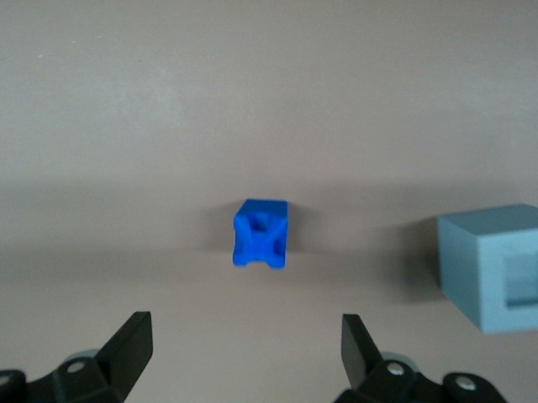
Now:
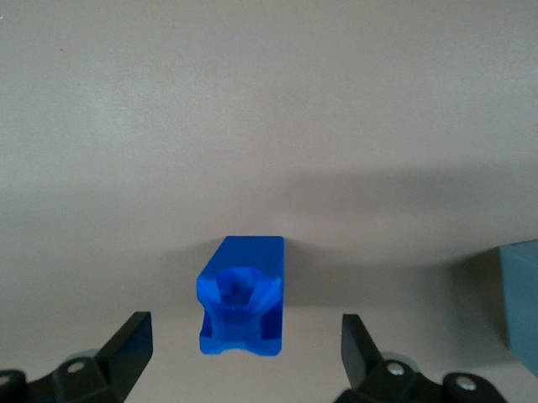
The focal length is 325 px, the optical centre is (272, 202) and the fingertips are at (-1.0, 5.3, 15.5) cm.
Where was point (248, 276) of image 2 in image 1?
[265, 219]
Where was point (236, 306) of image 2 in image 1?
[259, 234]
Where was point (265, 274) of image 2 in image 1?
[278, 215]
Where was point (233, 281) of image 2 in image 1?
[255, 222]
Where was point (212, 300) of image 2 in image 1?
[243, 230]
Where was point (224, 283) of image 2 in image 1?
[250, 221]
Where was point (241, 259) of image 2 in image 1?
[260, 209]
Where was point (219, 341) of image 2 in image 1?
[247, 256]
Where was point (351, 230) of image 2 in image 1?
[335, 199]
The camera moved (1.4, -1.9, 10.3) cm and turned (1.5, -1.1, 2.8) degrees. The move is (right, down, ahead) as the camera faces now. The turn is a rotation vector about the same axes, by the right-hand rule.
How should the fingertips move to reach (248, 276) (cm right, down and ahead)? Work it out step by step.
Match in image 1: (265, 219)
Lens distortion: small
Corrected for the turn = (265, 219) rotated by (-1.5, 1.1, -2.8) degrees = (272, 228)
Disparity in y = 228 - 276 = -48 px
Pixels from centre = 228 - 202 = 26 px
Depth = (focal length · move down - pixels from centre · move ahead) / disparity = (325 · (-1.9) - 26 · 10.3) / (-48) = (-617.5 - 267.8) / (-48) = -885.3 / (-48) = 18.4 cm
Right of the camera = (x - centre x) · depth / focal length = (248 - 272) · 18.4 / 325 = -1.4 cm
Down from the camera = (y - centre y) · depth / focal length = (276 - 202) · 18.4 / 325 = 4.2 cm
Offset = (right, down, depth) - fingertips = (-1.4, 4.2, 18.4) - (-1.0, 5.3, 15.5) = (-0.4, -1.1, 2.9) cm
If I closed now, would that point be between the fingertips? no
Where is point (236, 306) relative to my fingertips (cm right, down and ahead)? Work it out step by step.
Match in image 1: (259, 234)
Lens distortion: small
Corrected for the turn = (259, 234) rotated by (-1.5, 1.1, -2.8) degrees = (267, 243)
Disparity in y = 243 - 306 = -63 px
Pixels from centre = 243 - 202 = 41 px
Depth = (focal length · move down - pixels from centre · move ahead) / disparity = (325 · (-1.9) - 41 · 10.3) / (-63) = (-617.5 - 422.3) / (-63) = -1039.8 / (-63) = 16.5 cm
Right of the camera = (x - centre x) · depth / focal length = (236 - 272) · 16.5 / 325 = -1.8 cm
Down from the camera = (y - centre y) · depth / focal length = (306 - 202) · 16.5 / 325 = 5.3 cm
Offset = (right, down, depth) - fingertips = (-1.8, 5.3, 16.5) - (-1.0, 5.3, 15.5) = (-0.8, 0.0, 1.0) cm
If I closed now, would that point be between the fingertips? maybe
